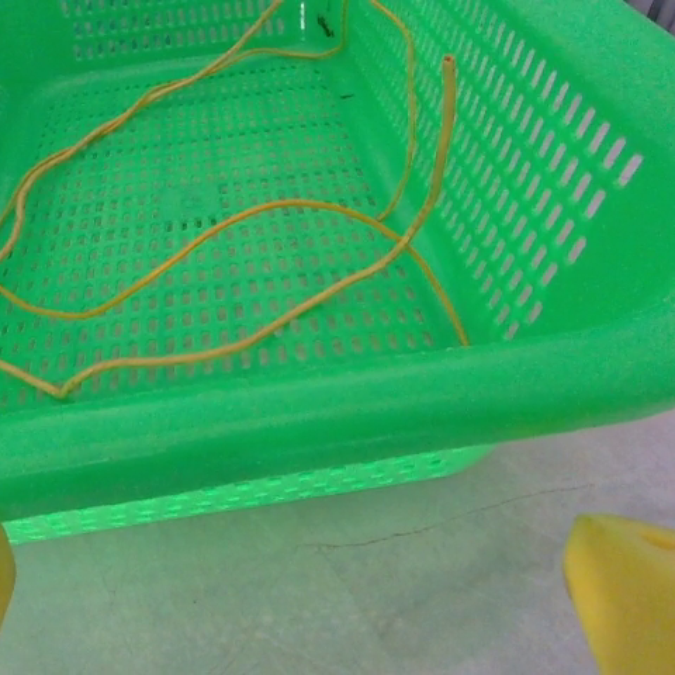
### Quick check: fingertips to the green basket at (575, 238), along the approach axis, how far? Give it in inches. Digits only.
2.8

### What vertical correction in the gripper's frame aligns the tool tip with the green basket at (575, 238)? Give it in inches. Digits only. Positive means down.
-1.3

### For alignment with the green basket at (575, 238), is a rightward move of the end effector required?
yes

